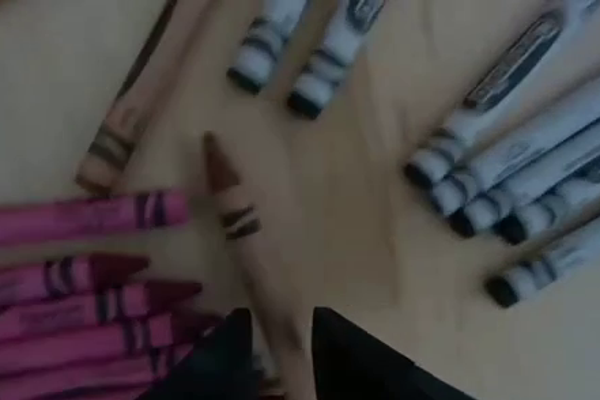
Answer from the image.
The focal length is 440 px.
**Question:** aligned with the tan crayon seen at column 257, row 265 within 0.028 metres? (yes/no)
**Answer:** Yes

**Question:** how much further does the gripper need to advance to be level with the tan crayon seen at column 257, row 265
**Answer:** About 0.006 metres

